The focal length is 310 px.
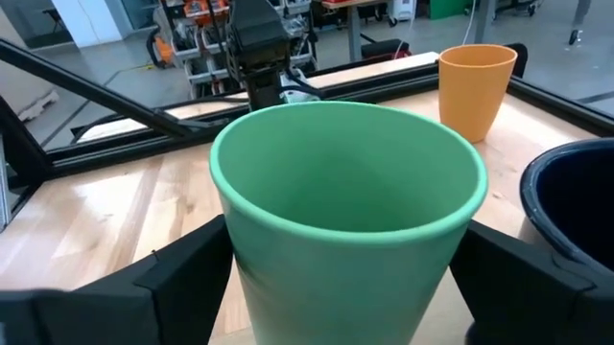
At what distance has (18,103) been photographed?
10.018 ft

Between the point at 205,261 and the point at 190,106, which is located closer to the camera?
the point at 205,261

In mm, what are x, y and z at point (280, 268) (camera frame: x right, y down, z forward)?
(-6, 21, 69)

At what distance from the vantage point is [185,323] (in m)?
0.072

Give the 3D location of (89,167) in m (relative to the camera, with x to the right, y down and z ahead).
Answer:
(-0.336, -0.011, 0.473)

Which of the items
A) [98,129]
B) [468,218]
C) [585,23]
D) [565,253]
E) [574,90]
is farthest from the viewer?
[585,23]

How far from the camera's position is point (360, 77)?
60.4 centimetres

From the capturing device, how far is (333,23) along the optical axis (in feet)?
12.385

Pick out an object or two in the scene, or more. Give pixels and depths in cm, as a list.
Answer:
- orange cup (476, 86): 33.4 cm

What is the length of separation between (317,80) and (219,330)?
50.4 centimetres

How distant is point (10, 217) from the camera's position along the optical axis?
40.0 centimetres

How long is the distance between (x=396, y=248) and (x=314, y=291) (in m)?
0.021

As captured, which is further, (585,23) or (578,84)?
(585,23)

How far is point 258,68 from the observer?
0.446 m

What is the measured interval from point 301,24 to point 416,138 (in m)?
1.999

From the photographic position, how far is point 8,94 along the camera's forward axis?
2943 millimetres

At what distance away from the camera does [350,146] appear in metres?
0.126

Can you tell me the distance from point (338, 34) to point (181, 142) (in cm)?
382.2
